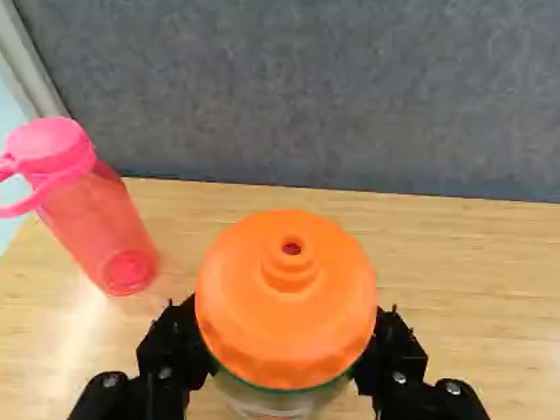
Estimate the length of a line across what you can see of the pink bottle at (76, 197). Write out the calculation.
Real size ~ 14.4 cm
Opposite edges: (5, 149), (153, 249)
Size in pixels = sqrt((153 - 5)**2 + (249 - 149)**2) = 179 px
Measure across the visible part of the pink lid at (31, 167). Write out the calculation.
Real size ~ 4.7 cm
Opposite edges: (9, 134), (47, 191)
Size in pixels = sqrt((47 - 9)**2 + (191 - 134)**2) = 69 px
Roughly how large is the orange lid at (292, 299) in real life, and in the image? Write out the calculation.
Real size ~ 6.4 cm
Opposite edges: (197, 306), (375, 293)
Size in pixels = sqrt((375 - 197)**2 + (306 - 293)**2) = 178 px
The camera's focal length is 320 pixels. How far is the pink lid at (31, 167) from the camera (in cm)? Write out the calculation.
Depth = focal length * real size / size in pixels = 320 * 4.7 / 69 = 21.8 cm
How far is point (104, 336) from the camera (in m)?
0.304
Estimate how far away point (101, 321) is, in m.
0.313
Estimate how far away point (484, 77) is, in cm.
33.2
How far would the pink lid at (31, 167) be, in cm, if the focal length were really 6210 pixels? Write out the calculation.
Depth = focal length * real size / size in pixels = 6210 * 4.7 / 69 = 423.0 cm
